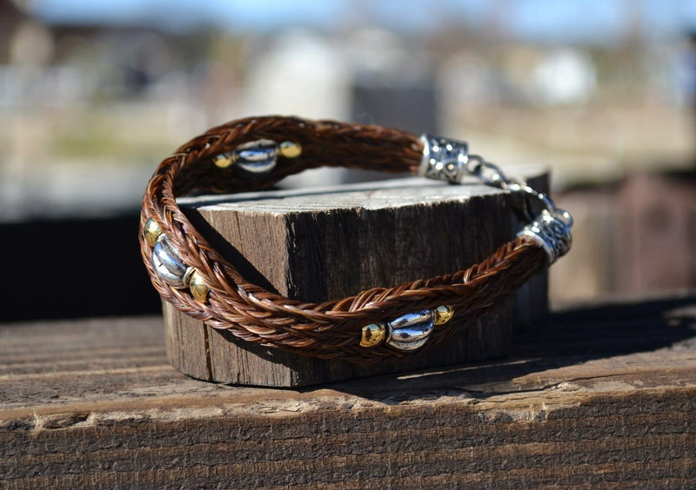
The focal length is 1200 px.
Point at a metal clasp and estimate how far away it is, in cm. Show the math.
Position in the image: (492, 175)
Edges: (421, 139), (571, 240)
Size in the image = √((571 − 421)² + (240 − 139)²) = 181 px
True size ≈ 3.3 cm
Distance from the camera = focal length × true size / size in the image = 1200 × 3.3 / 181 = 21.9 cm
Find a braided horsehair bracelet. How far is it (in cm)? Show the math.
Position in the image: (351, 314)
Edges: (143, 221), (560, 255)
Size in the image = √((560 − 143)² + (255 − 221)²) = 418 px
True size ≈ 6.8 cm
Distance from the camera = focal length × true size / size in the image = 1200 × 6.8 / 418 = 19.5 cm
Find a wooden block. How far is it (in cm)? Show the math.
Position in the image: (351, 265)
Edges: (163, 307), (513, 234)
Size in the image = √((513 − 163)² + (307 − 234)²) = 358 px
True size ≈ 5.8 cm
Distance from the camera = focal length × true size / size in the image = 1200 × 5.8 / 358 = 19.4 cm
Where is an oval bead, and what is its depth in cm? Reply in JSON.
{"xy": [168, 262], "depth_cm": 19.1}
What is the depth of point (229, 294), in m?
0.185
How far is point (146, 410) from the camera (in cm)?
18.1
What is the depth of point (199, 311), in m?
0.189
